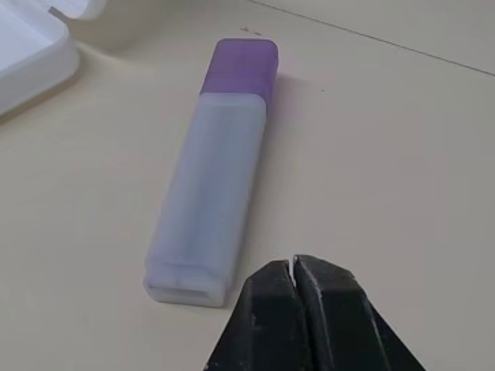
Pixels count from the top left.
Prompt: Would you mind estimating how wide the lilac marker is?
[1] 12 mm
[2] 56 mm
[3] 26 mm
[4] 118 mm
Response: [3]

